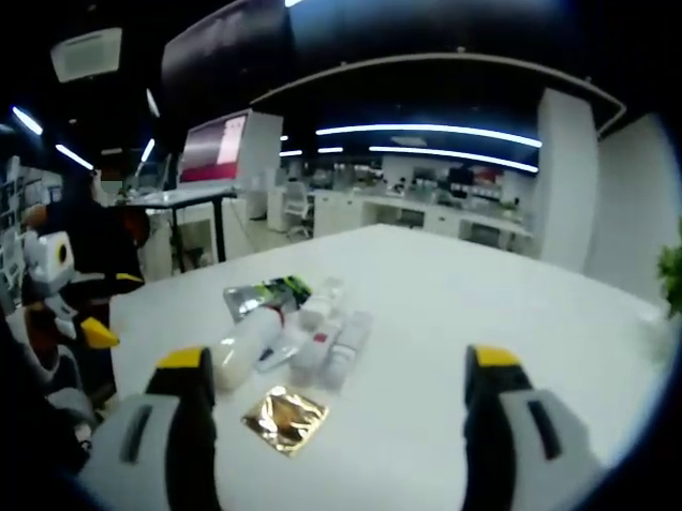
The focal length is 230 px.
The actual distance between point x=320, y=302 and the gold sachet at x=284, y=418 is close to eighteen centimetres.
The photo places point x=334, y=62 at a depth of two hundred twenty centimetres.
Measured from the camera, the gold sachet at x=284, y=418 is seventeen centimetres away.
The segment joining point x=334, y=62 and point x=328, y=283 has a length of three hundred twenty centimetres.
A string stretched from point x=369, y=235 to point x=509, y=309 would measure sixty-two centimetres.
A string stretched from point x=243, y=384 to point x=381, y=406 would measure fifteen centimetres.
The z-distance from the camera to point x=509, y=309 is thirty-seven centimetres.
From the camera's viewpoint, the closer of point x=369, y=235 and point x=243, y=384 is point x=243, y=384.
